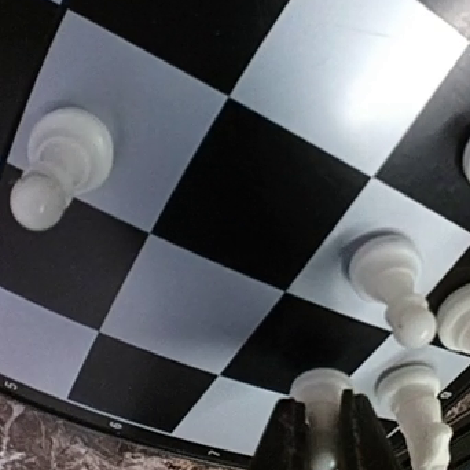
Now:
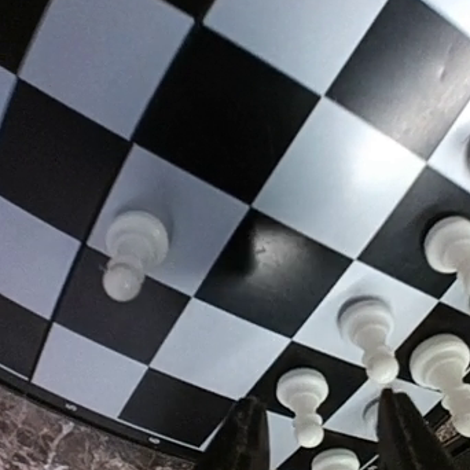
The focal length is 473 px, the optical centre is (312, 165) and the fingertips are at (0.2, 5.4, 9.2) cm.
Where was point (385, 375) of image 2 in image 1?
[424, 333]
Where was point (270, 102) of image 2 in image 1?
out of view
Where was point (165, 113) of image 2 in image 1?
out of view
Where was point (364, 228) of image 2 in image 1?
[386, 132]
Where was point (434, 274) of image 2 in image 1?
out of view
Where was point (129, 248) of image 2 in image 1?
[54, 155]
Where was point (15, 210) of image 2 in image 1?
out of view
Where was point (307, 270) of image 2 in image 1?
[306, 192]
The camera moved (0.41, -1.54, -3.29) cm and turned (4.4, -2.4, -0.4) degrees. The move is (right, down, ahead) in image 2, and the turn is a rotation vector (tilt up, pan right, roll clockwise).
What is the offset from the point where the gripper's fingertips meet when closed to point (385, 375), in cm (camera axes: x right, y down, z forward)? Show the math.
Same point in image 1: (424, 333)
Lens distortion: significant, but it mostly cancels in the depth
With the camera's turn undone = (424, 333) rotated by (-4.4, 2.4, 0.4) degrees = (448, 378)
Parallax in x = 448 - 385 = 63 px
Pixels from centre = 448 - 312 = 136 px
Depth = (focal length × move right - pixels from centre × move ahead) / parallax = (473 × 0.41 - 136 × (-3.29)) / 63 = (193.93 - (-447.44)) / 63 = 641.37 / 63 = 10.2 cm
Right of the camera ≈ 1.7 cm
Down from the camera ≈ 4.9 cm
Offset = (right, down, depth) - fingertips = (1.7, 4.9, 10.2) - (0.2, 5.4, 9.2) = (1.5, -0.5, 1.0) cm
Between the fingers? maybe
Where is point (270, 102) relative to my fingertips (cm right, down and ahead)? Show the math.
Same point in image 1: out of view, so can't triangulate
Depth ≈ 10.5 cm
Right of the camera = (x - centre x) × depth / focal length = (270 - 312) × 10.5 / 473 = -0.9 cm
Down from the camera = (y - centre y) × depth / focal length = (102 - 165) × 10.5 / 473 = -1.4 cm
Offset = (right, down, depth) - fingertips = (-0.9, -1.4, 10.5) - (0.2, 5.4, 9.2) = (-1.1, -6.8, 1.3) cm
Between the fingers? no
